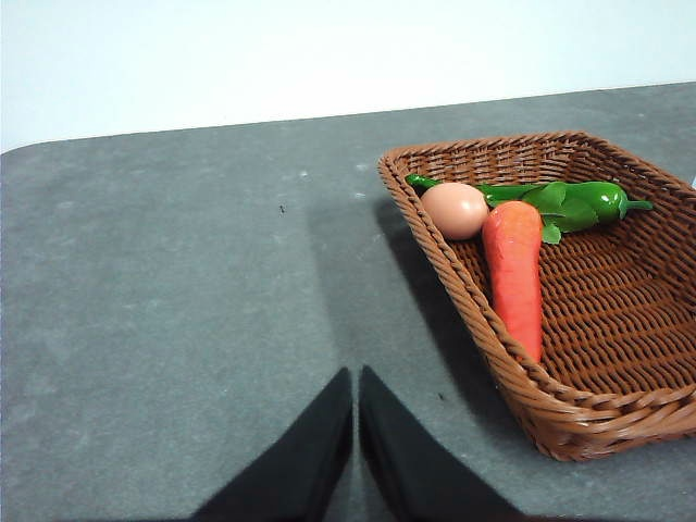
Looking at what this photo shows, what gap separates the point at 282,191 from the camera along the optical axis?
53.1 centimetres

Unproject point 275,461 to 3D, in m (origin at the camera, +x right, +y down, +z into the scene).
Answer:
(-0.013, 0.032, 0.079)

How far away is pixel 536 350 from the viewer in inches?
10.33

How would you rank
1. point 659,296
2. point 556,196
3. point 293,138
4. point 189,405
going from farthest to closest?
1. point 293,138
2. point 556,196
3. point 659,296
4. point 189,405

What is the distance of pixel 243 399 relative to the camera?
28.7cm

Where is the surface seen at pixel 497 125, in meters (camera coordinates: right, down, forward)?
(0.196, -0.189, 0.689)

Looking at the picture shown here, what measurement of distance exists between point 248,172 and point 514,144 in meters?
0.301

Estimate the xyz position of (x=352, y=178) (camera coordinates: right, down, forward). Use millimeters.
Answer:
(-4, -93, 552)

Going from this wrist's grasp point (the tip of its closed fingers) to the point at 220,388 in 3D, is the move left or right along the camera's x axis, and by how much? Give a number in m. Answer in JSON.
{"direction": "left", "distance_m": 0.082}

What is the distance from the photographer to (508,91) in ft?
2.600

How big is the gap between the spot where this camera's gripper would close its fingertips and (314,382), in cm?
17.9

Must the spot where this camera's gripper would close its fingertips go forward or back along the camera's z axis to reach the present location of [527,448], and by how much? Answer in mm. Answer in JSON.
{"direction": "forward", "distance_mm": 128}

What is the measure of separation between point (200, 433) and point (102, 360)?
99 mm

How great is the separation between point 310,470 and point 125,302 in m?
0.338

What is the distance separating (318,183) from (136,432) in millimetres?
340

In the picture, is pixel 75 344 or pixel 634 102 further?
pixel 634 102

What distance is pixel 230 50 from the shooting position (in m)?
0.682

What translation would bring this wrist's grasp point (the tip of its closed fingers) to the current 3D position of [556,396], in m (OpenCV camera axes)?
(0.077, 0.023, 0.071)

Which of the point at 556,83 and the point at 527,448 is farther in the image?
the point at 556,83

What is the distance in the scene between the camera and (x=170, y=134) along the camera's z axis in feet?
2.356

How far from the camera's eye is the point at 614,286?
0.341 meters

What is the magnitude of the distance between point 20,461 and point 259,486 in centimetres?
25.4

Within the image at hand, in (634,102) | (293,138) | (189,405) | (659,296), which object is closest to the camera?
(189,405)

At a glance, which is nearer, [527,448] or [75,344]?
[527,448]

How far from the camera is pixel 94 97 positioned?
26.93 inches

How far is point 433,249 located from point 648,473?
0.505ft

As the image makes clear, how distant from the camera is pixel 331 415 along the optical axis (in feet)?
0.310
